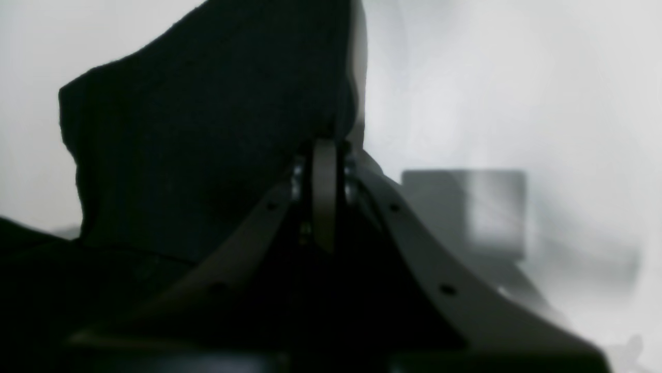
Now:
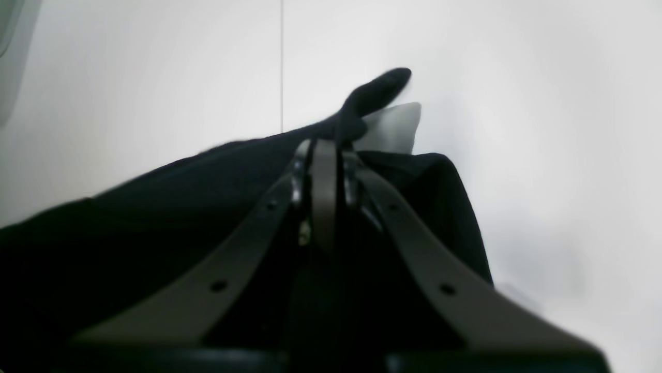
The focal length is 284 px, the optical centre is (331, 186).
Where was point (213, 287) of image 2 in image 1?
on the gripper
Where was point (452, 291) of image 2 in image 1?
on the gripper
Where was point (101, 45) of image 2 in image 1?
out of view
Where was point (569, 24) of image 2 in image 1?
out of view
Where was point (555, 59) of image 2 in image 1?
out of view
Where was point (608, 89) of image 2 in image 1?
out of view
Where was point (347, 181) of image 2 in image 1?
on the gripper
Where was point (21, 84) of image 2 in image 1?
out of view
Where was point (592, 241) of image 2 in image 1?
out of view
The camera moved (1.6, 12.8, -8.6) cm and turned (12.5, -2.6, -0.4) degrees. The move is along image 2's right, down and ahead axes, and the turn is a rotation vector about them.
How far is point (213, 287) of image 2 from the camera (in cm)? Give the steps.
Same point in image 1: it moves with the camera, so can't triangulate
Depth by eye ~ 5.7 cm
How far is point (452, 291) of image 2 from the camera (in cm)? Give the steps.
Same point in image 1: it moves with the camera, so can't triangulate
Depth by eye ~ 5.7 cm
